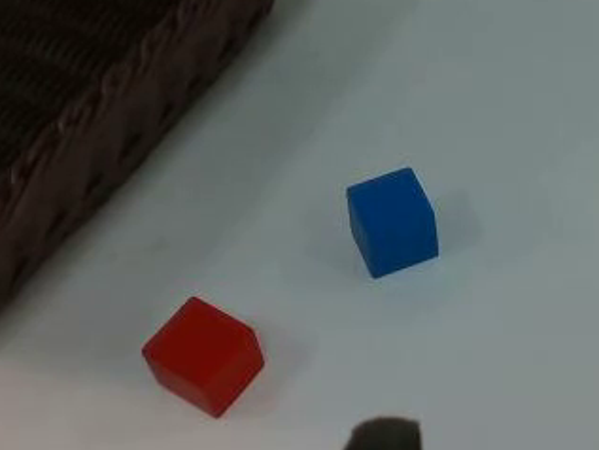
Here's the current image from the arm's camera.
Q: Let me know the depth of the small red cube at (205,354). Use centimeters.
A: 42.2 centimeters, roughly.
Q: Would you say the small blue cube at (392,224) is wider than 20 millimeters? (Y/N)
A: Y
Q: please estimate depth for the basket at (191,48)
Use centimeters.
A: 48.3 centimeters or so.
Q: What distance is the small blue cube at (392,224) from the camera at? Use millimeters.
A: The depth is 455 millimeters.
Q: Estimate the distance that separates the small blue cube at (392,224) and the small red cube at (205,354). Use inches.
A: Just about 3.4 inches.
